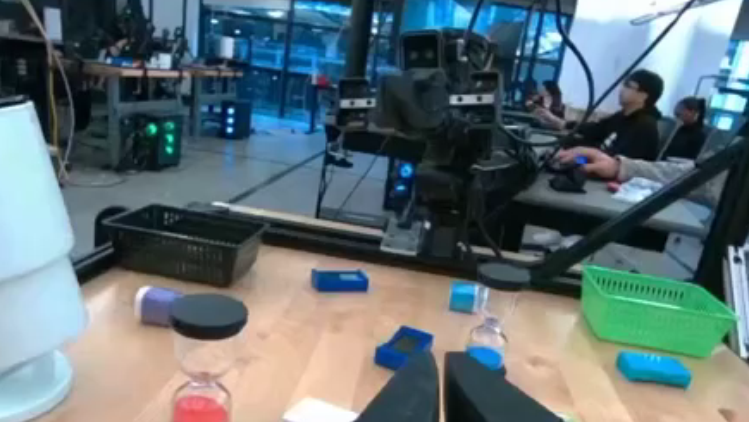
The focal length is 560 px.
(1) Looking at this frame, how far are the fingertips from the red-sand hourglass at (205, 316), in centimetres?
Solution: Around 23.6 centimetres
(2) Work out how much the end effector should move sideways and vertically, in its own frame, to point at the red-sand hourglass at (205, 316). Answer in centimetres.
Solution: 11.3 centimetres left, 7.6 centimetres down
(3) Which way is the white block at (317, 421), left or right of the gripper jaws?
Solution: Left
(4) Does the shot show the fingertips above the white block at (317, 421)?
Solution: Yes
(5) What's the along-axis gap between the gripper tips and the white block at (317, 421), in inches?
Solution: Around 8.8 inches
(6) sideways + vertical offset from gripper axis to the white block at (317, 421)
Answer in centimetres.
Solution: 5.6 centimetres left, 16.7 centimetres down
